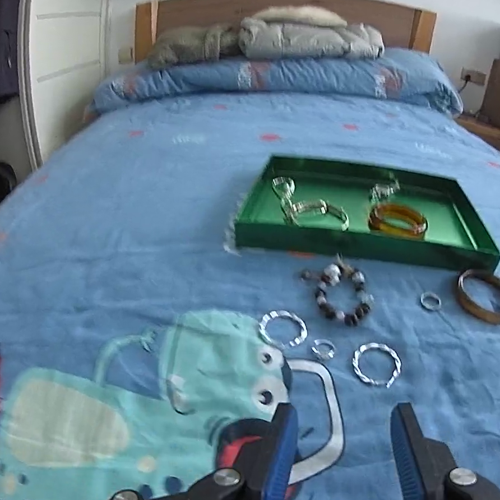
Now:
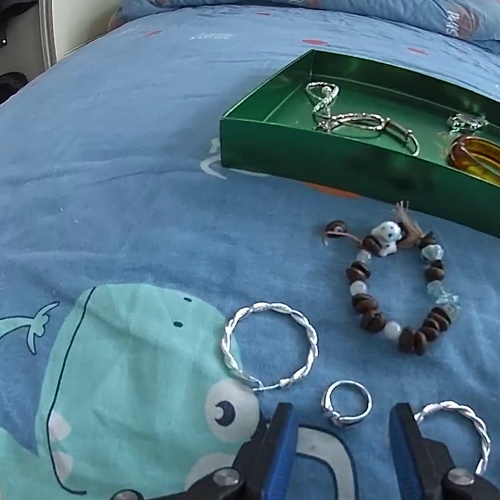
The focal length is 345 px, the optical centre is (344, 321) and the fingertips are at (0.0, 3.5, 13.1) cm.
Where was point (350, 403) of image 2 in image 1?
[325, 349]
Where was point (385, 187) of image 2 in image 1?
[330, 247]
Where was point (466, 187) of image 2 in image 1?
[378, 240]
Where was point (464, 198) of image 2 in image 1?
[378, 246]
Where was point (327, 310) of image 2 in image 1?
[307, 312]
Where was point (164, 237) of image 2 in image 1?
[217, 288]
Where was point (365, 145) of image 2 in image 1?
[316, 228]
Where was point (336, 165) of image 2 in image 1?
[301, 240]
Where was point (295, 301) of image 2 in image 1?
[291, 310]
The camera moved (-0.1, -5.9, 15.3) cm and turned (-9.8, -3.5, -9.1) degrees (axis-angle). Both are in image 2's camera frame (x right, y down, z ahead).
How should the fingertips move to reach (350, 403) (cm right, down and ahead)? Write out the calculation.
Match in image 1: (325, 349)
Lens distortion: small
Without the rotation = (325, 349) rotated by (9.8, 3.5, 9.1) degrees = (347, 288)
Disparity in y = 288 - 403 = -115 px
Pixels from centre = 288 - 321 = -33 px
Depth = (focal length * move down - pixels from centre * move ahead) / disparity = (345 * (-5.9) - (-33) * 15.3) / (-115) = (-2035.5 - (-504.9)) / (-115) = -1530.6 / (-115) = 13.3 cm
Right of the camera = (x - centre x) * depth / focal length = (350 - 344) * 13.3 / 345 = 0.2 cm
Down from the camera = (y - centre y) * depth / focal length = (403 - 321) * 13.3 / 345 = 3.2 cm
From the fingertips = (right, down, depth) - fingertips = (0.2, 3.2, 13.3) - (0.0, 3.5, 13.1) = (0.2, -0.3, 0.2) cm
Between the fingers? yes
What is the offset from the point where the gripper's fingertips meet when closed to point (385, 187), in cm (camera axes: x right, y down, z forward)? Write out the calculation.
Match in image 1: (330, 247)
Lens distortion: too large to triangulate
Estimated depth ~ 18.8 cm
Right of the camera ~ 2.3 cm
Down from the camera ~ -7.7 cm
From the fingertips = (right, down, depth) - fingertips = (2.3, -7.7, 18.8) - (0.0, 3.5, 13.1) = (2.3, -11.2, 5.7) cm
Between the fingers? no
